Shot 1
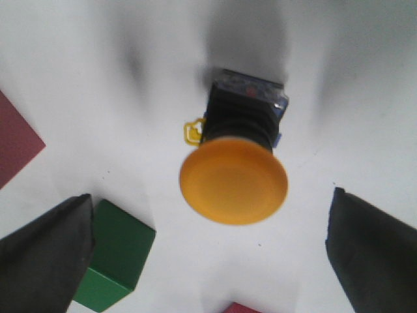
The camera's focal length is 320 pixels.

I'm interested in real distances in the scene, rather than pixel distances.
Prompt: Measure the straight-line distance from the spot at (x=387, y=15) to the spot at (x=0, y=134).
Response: 0.197 metres

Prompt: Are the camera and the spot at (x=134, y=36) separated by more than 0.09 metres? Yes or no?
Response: Yes

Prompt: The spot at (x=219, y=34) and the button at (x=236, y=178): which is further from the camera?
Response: The spot at (x=219, y=34)

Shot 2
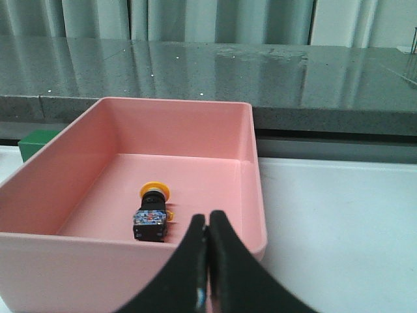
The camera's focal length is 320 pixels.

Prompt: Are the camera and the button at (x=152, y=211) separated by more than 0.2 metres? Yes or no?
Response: Yes

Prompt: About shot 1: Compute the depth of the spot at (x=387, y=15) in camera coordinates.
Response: 0.126 metres

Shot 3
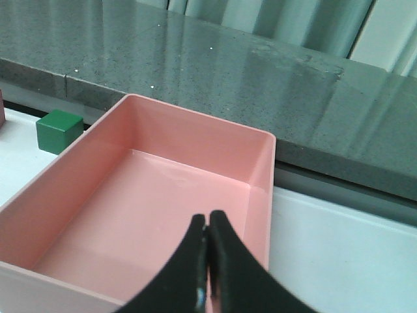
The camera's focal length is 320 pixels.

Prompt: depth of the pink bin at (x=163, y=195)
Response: 0.472 metres

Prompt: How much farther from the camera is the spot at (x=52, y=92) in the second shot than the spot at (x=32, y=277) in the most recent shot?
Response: 0.313 metres

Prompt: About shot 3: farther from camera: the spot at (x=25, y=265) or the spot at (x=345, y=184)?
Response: The spot at (x=345, y=184)

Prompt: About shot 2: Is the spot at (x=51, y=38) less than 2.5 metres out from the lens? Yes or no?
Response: Yes

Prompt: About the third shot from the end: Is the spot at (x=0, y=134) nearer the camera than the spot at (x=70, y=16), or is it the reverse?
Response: The spot at (x=70, y=16)

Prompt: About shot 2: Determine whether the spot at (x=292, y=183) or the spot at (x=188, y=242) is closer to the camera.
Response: The spot at (x=188, y=242)

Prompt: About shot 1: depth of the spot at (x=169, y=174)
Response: 0.191 metres

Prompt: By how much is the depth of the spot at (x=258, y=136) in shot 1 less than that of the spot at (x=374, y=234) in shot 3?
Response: 0.392 metres

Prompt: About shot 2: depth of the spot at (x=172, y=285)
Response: 0.071 metres

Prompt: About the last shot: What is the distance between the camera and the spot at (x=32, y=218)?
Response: 0.327 metres

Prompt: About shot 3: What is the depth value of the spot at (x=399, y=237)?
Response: 0.510 metres

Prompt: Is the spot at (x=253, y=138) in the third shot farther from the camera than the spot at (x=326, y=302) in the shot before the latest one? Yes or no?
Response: Yes

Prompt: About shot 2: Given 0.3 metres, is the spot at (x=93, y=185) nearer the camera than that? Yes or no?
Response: No

